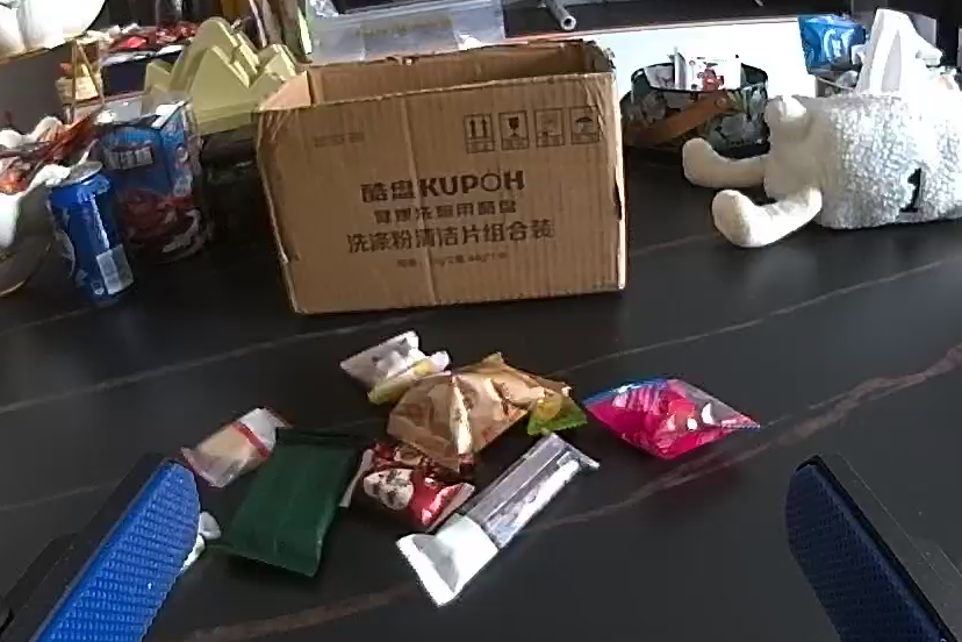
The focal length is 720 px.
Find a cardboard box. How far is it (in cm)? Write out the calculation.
Location: (447, 187)
Edge pixels: (264, 195), (624, 163)
Span in pixels = √((624 − 264)² + (195 − 163)²) = 361 px
Real span ≈ 23.4 cm
Depth = focal length × real span / span in pixels = 720 × 23.4 / 361 = 46.7 cm
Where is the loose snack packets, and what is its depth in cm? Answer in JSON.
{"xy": [471, 444], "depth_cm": 33.2}
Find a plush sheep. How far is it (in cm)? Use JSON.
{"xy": [877, 164], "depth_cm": 49.8}
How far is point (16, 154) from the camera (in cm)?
62.6
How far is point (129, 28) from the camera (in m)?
1.669
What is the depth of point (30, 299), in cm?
56.9
